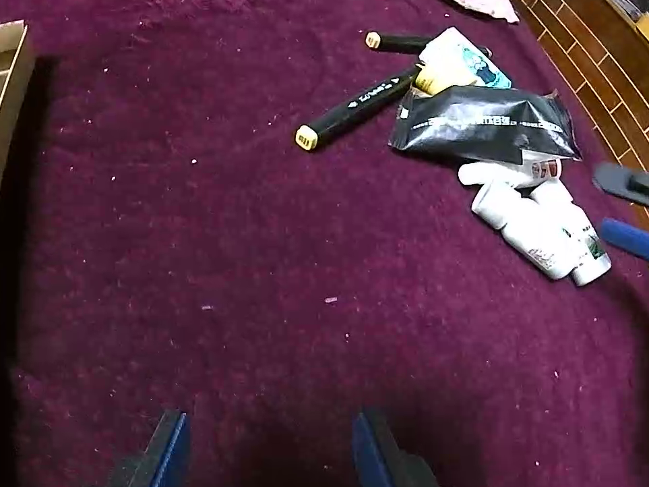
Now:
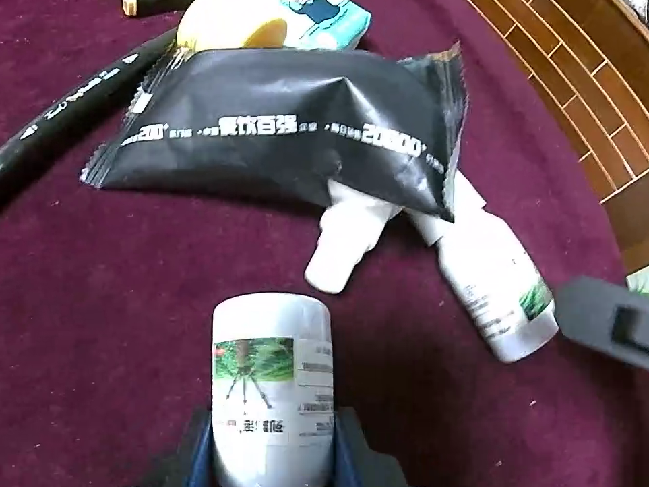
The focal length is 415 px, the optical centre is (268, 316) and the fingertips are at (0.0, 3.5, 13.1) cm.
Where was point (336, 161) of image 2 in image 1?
[526, 139]
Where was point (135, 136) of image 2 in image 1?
[423, 123]
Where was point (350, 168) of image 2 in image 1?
[533, 141]
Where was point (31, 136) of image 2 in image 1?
[355, 108]
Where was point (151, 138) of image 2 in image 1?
[437, 124]
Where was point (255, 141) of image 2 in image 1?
[492, 127]
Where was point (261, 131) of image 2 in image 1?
[494, 123]
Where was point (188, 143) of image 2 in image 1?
[459, 127]
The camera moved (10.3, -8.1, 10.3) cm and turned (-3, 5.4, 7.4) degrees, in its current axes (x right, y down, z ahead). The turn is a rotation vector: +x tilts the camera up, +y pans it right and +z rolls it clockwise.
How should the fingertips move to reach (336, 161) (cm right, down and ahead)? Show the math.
Match in image 1: (526, 139)
Lens distortion: too large to triangulate
Depth by eye ≈ 12.1 cm
Right of the camera ≈ 2.1 cm
Down from the camera ≈ -4.8 cm
From the fingertips = (right, down, depth) - fingertips = (2.1, -4.8, 12.1) - (0.0, 3.5, 13.1) = (2.1, -8.3, -1.0) cm
Would the fingertips close on that exact spot? no
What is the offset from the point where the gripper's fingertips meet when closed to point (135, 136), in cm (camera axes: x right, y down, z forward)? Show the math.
Match in image 1: (423, 123)
Lens distortion: too large to triangulate
Depth by eye ≈ 12.9 cm
Right of the camera ≈ -4.6 cm
Down from the camera ≈ -6.2 cm
From the fingertips = (right, down, depth) - fingertips = (-4.6, -6.2, 12.9) - (0.0, 3.5, 13.1) = (-4.6, -9.7, -0.2) cm
Would the fingertips close on that exact spot? no
